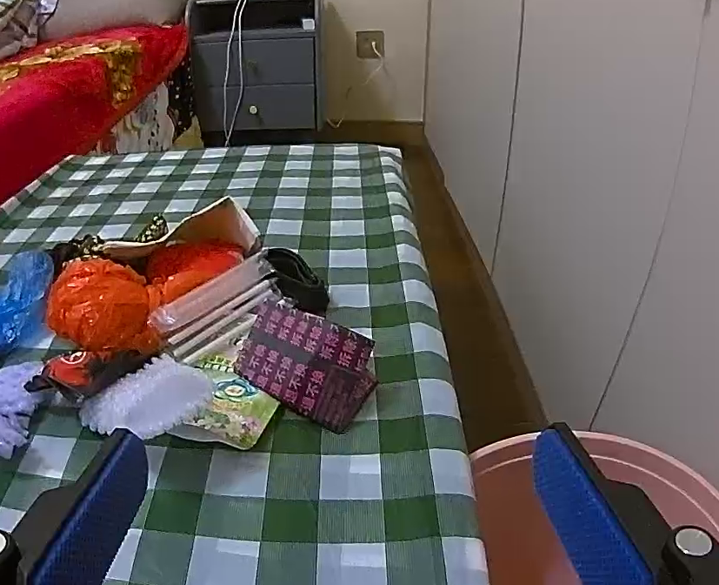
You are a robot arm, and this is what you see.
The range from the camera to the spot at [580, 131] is 21.6 in.
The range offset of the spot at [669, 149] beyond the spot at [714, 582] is 12.6 in.
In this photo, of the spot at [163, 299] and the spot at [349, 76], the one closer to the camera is the spot at [163, 299].
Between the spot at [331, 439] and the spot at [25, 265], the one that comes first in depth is the spot at [331, 439].
